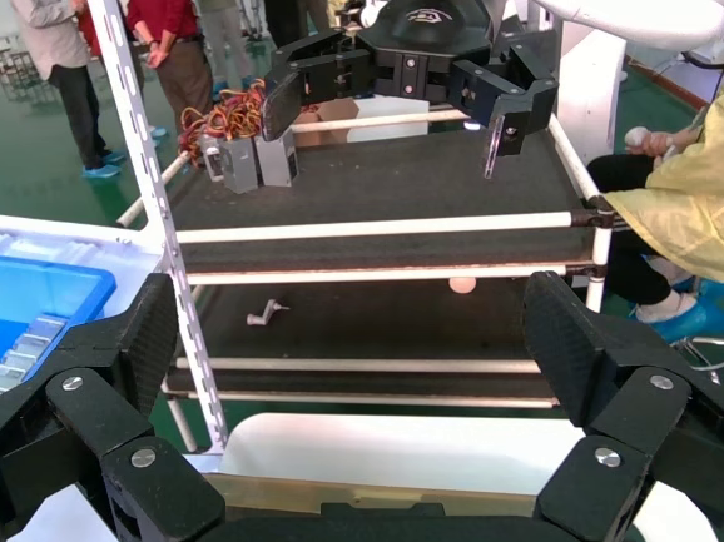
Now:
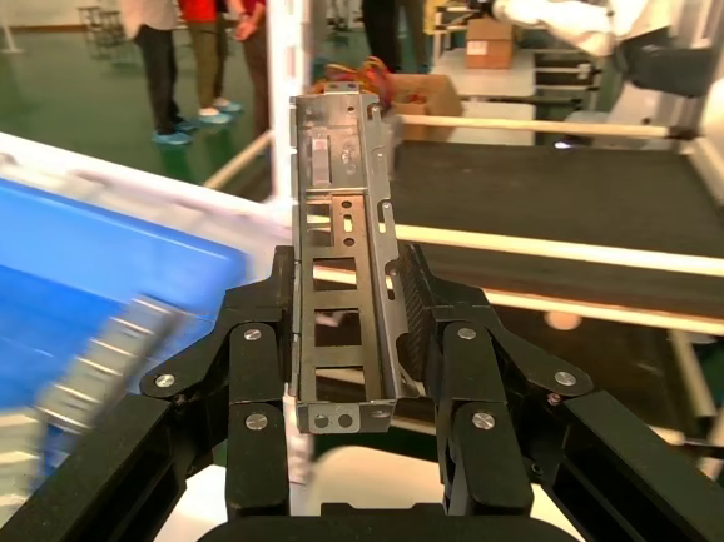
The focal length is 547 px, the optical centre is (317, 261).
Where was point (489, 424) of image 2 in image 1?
on the gripper
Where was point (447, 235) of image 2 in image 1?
[333, 228]
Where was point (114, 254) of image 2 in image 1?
[15, 289]
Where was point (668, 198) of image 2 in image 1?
[522, 166]
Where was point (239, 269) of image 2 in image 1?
[105, 284]
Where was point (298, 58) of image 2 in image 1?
[140, 119]
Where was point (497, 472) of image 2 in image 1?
on the gripper
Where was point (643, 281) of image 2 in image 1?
[496, 240]
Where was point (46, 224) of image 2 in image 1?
out of view
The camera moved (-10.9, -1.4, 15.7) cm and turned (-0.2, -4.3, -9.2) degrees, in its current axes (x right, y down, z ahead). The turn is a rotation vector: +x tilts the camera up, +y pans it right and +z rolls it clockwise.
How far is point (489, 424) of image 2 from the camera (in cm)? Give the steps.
In image 1: it moves with the camera, so can't triangulate
Depth by eye: about 9.2 cm
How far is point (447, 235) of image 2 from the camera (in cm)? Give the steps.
In image 1: (333, 228)
Lens distortion: small
With the camera's turn undone = (333, 228) rotated by (0.2, 4.3, 9.2) degrees = (379, 232)
Parallax in x = 379 - 447 = -68 px
Pixels from centre = 379 - 317 = 62 px
Depth = (focal length * move right - pixels from centre * move ahead) / parallax = (547 * (-10.9) - 62 * 15.7) / (-68) = (-5962.3 - 973.4) / (-68) = -6935.7 / (-68) = 102.0 cm
